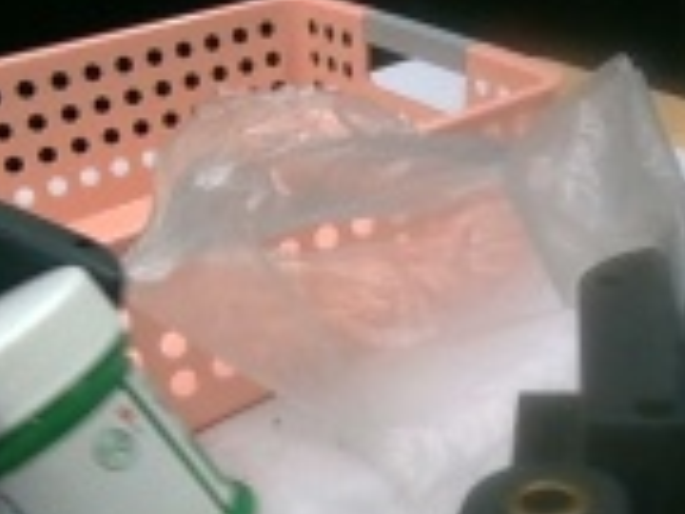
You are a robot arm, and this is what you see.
Is it pixel <30, 378> or pixel <530, 2> that's farther from the camera? -> pixel <530, 2>
Is it pixel <273, 59> or pixel <111, 359> that's farther from the camera? -> pixel <273, 59>
Is it pixel <316, 506> or pixel <107, 183> that's farther from the camera? -> pixel <107, 183>
Need depth of pixel <344, 35> from the camera. (Unit: cm) -> 53.2
how far away is pixel <273, 59> from pixel <530, 2>
(Unit: cm) -> 89.8
